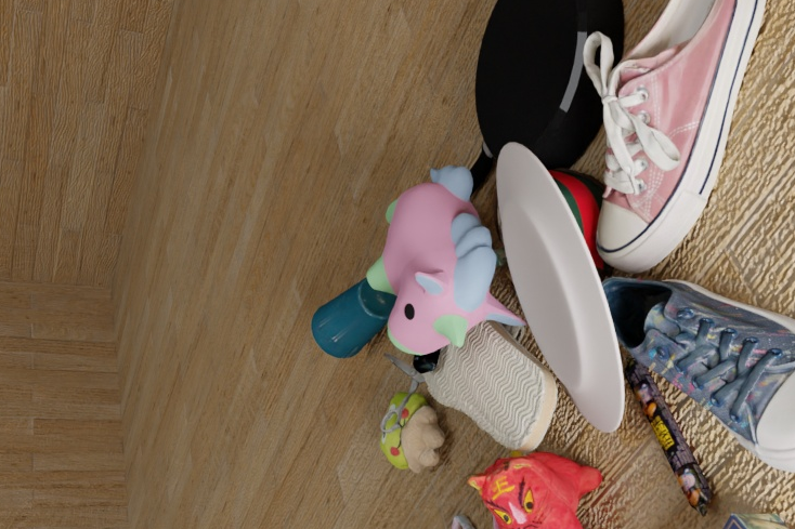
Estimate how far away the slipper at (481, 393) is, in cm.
96.1
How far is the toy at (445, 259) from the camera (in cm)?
94.9
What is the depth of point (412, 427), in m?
1.10
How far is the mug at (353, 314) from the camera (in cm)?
125.7
